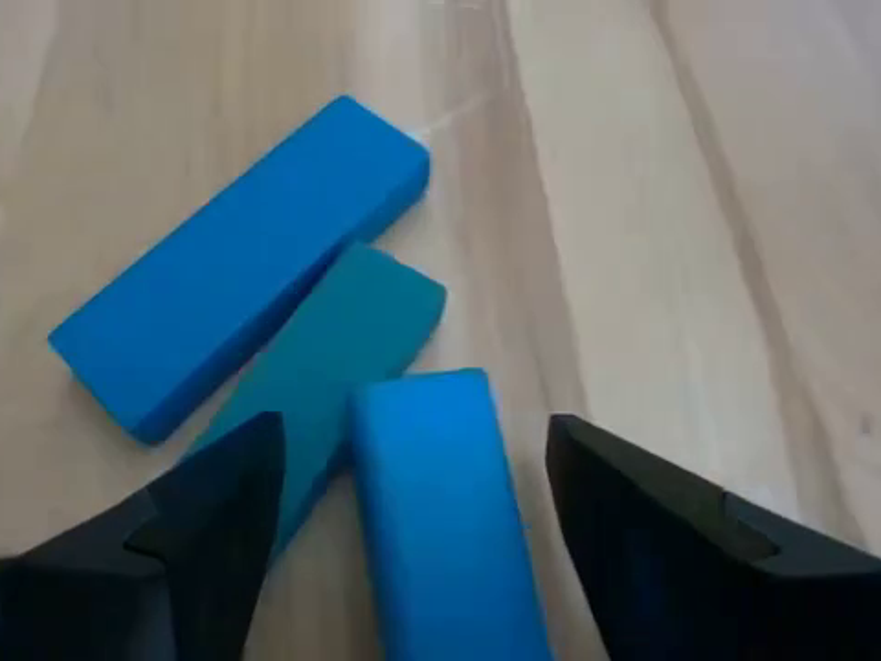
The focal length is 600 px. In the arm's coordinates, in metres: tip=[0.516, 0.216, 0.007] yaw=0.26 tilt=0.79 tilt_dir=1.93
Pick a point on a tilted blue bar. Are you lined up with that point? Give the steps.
Tilted blue bar: pixel (430, 441)
Where the gripper would land if lowered straight down: (420, 435)
Offset right in the picture ≈ 0.002 m
Offset up in the picture ≈ -0.005 m
Picture right, in the arm's axes = (cos(yaw), sin(yaw)) = (cos(0.26), sin(0.26)) = (0.966, 0.257)
Picture up, in the arm's axes = (-sin(yaw), cos(yaw)) = (-0.257, 0.966)
Move = offset right * picture right + offset up * picture up = 0.002 * (0.966, 0.257) + (-0.005) * (-0.257, 0.966) = (0.003, -0.004) m
New position = tip + move = (0.516, 0.216) + (0.003, -0.004) = (0.519, 0.212) m
Length of the move = sqrt(0.003^2 + (-0.004)^2) = 0.005 m
Lined up (within 0.02 m)? 0.005 < 0.02, so yes
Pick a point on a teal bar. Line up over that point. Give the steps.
Teal bar: pixel (322, 375)
Where the gripper would land if lowered straight down: (420, 435)
Offset right in the picture ≈ -0.016 m
Offset up in the picture ≈ 0.008 m
Picture right, in the arm's axes = (cos(yaw), sin(yaw)) = (cos(0.26), sin(0.26)) = (0.966, 0.257)
Picture up, in the arm's axes = (-sin(yaw), cos(yaw)) = (-0.257, 0.966)
Move = offset right * picture right + offset up * picture up = -0.016 * (0.966, 0.257) + 0.008 * (-0.257, 0.966) = (-0.018, 0.004) m
New position = tip + move = (0.516, 0.216) + (-0.018, 0.004) = (0.498, 0.220) m
Length of the move = sqrt((-0.018)^2 + 0.004^2) = 0.018 m
Lined up before moving (within 0.02 m)? 0.018 < 0.02, so yes
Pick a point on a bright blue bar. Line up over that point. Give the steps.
Bright blue bar: pixel (237, 267)
Where the gripper would land if lowered straight down: (420, 435)
Offset right in the picture ≈ -0.033 m
Offset up in the picture ≈ 0.031 m
Picture right, in the arm's axes = (cos(yaw), sin(yaw)) = (cos(0.26), sin(0.26)) = (0.966, 0.257)
Picture up, in the arm's axes = (-sin(yaw), cos(yaw)) = (-0.257, 0.966)
Move = offset right * picture right + offset up * picture up = -0.033 * (0.966, 0.257) + 0.031 * (-0.257, 0.966) = (-0.040, 0.021) m
New position = tip + move = (0.516, 0.216) + (-0.040, 0.021) = (0.476, 0.237) m
Length of the move = sqrt((-0.040)^2 + 0.021^2) = 0.045 m
Lined up before moving (within 0.02 m)? 0.045 >= 0.02, so no
